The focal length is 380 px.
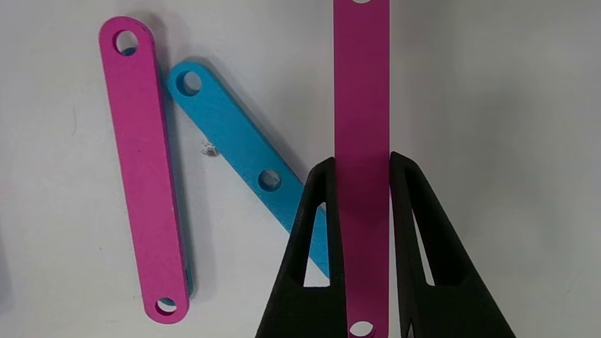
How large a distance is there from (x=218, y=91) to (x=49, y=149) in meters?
0.08

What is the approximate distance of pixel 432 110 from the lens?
15.9 cm

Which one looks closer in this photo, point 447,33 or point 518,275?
point 447,33

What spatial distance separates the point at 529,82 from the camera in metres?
0.15

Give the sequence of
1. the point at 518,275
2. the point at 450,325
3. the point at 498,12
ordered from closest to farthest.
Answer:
1. the point at 450,325
2. the point at 498,12
3. the point at 518,275

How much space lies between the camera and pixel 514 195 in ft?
0.54

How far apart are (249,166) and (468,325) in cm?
11.0

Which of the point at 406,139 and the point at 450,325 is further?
the point at 406,139

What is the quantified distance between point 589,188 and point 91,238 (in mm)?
230

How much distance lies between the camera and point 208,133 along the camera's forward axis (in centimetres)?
16.1

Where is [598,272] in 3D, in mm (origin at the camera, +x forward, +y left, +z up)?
(170, -145, -50)

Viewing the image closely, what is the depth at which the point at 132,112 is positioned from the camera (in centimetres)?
15.7

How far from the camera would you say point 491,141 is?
16.0cm

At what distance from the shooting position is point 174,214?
0.17 metres

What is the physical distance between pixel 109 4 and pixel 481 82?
0.15 meters

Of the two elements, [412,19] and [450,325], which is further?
[412,19]

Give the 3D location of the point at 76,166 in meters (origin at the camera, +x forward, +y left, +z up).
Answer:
(0.175, 0.098, 0.001)

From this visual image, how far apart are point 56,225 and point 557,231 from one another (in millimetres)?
232

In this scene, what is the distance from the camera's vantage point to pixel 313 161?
16.8 cm

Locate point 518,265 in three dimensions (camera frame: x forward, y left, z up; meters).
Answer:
(0.172, -0.104, -0.046)

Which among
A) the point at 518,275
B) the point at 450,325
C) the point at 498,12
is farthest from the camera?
the point at 518,275

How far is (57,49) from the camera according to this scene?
165 mm
